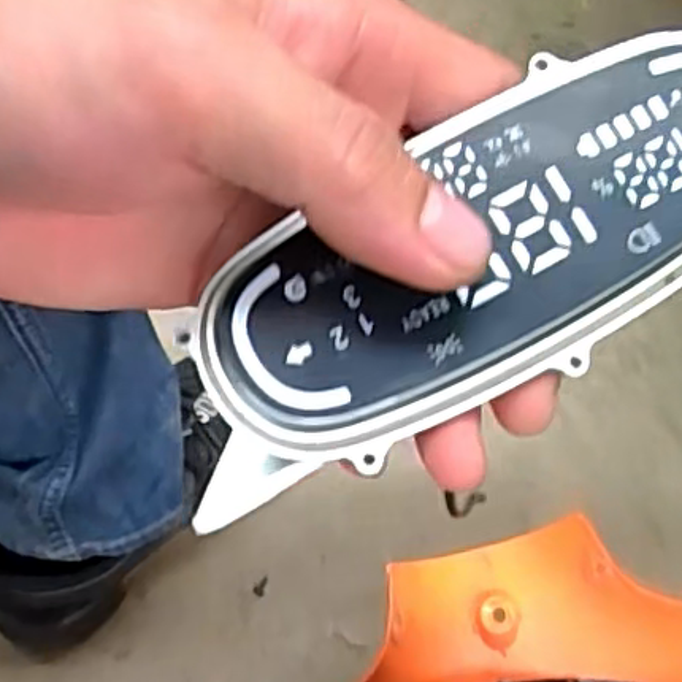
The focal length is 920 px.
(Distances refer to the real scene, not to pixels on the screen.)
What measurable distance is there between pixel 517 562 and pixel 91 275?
1.201ft

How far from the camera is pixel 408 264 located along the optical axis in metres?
0.160

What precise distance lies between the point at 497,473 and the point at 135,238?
0.484 meters

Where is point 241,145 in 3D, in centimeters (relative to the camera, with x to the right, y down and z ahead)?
(-1.5, -3.0, 14.8)

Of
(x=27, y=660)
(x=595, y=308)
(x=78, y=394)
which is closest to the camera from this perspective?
(x=595, y=308)

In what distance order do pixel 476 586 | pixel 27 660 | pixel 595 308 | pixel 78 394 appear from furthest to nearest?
pixel 27 660 > pixel 476 586 > pixel 78 394 > pixel 595 308

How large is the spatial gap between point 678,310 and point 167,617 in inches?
16.49

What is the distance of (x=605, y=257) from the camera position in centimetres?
17.8

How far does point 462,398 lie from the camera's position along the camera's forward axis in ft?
0.585

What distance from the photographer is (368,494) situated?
63.0 centimetres

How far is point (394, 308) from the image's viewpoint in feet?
0.578

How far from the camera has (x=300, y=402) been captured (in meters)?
0.175

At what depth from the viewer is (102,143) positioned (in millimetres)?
149

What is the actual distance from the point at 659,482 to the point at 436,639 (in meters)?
0.226

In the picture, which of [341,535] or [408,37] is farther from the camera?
[341,535]

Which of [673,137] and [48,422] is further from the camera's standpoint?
[48,422]

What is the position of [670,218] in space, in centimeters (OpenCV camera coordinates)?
(6.4, -2.4, 17.9)

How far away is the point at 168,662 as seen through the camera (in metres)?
0.608

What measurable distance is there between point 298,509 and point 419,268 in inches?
19.23

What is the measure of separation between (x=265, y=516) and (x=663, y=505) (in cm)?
27.7

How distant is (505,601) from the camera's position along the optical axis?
504 millimetres

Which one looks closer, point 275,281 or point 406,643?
point 275,281

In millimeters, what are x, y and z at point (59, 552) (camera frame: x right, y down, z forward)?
(-150, 113, 496)
